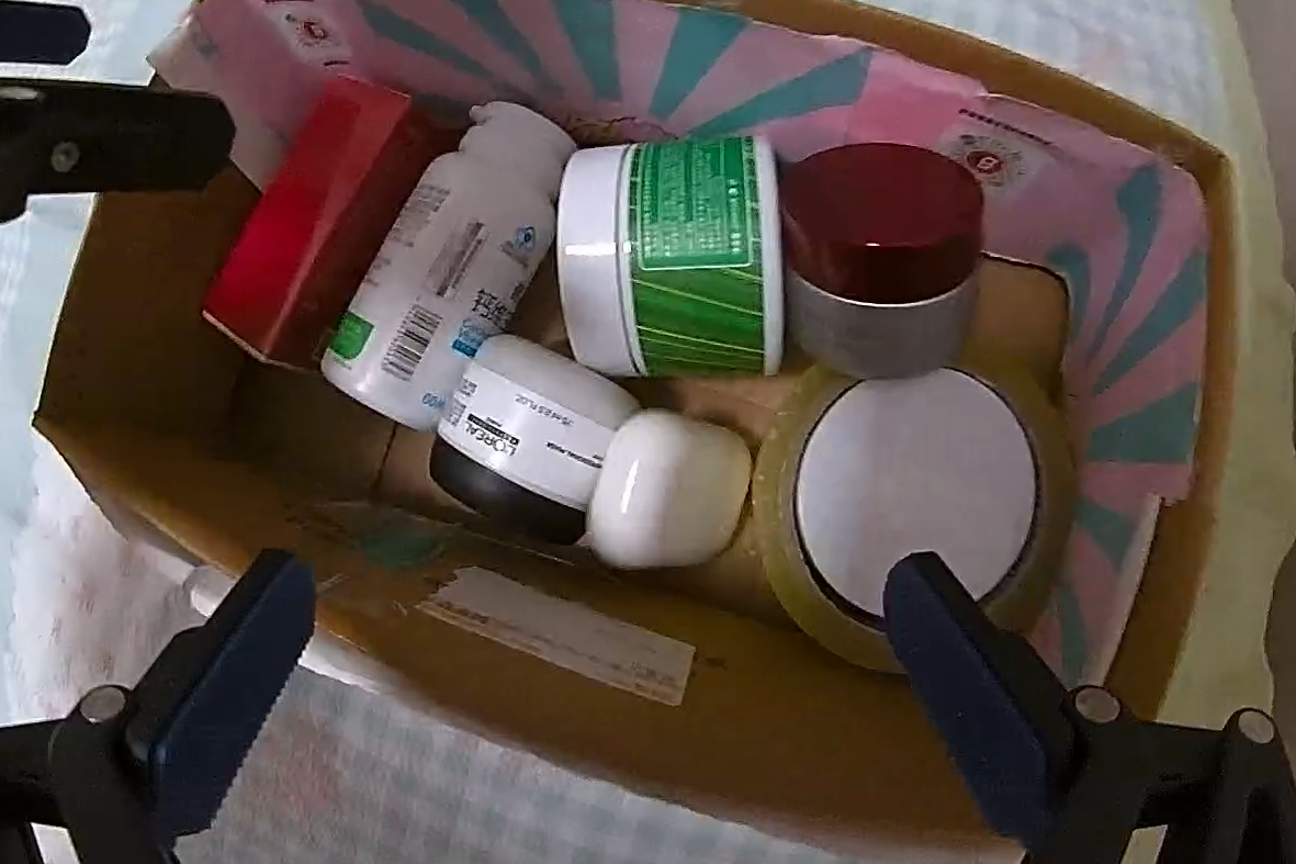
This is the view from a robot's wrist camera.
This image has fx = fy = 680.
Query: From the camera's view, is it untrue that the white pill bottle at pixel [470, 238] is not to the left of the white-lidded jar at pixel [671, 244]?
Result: Yes
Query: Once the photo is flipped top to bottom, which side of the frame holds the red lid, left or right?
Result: Right
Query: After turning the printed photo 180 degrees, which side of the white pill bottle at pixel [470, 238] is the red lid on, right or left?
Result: Left
